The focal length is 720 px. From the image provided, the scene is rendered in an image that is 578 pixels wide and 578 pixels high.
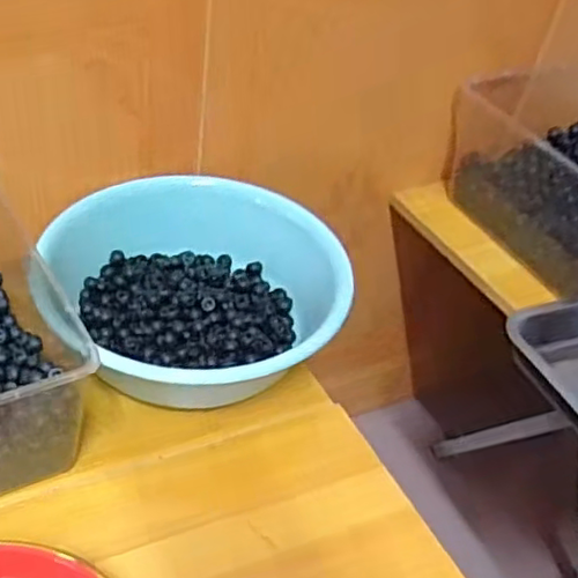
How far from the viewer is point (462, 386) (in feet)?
3.897

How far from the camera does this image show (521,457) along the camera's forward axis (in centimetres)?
110.2

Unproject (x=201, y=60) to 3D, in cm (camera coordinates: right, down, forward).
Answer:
(-8.8, -21.0, 72.7)

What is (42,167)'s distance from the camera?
72.1 cm

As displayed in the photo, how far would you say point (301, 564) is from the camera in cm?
57.6

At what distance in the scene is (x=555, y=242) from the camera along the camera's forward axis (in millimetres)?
860

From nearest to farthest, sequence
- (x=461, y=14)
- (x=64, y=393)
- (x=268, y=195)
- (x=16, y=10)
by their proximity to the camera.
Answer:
(x=64, y=393), (x=16, y=10), (x=268, y=195), (x=461, y=14)

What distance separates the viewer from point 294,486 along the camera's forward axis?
0.628m

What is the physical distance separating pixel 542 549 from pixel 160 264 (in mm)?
735

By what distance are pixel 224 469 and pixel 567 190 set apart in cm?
53.8

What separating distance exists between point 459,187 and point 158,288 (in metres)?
0.408

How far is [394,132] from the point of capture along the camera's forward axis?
92.9 centimetres

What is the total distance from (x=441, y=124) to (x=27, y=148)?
48.3 centimetres

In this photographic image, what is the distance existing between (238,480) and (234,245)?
272 mm

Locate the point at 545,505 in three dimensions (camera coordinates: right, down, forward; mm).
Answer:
(363, 318, 1088)

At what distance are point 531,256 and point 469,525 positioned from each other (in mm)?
528

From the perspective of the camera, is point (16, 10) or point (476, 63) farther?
point (476, 63)

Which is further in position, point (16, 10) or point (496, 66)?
point (496, 66)

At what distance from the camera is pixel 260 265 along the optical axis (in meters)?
0.783

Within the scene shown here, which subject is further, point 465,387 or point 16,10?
point 465,387

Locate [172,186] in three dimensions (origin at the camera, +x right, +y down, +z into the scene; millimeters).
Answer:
(-118, -99, 739)

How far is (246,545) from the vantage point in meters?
0.568

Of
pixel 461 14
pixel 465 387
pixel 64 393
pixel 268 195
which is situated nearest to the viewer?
pixel 64 393
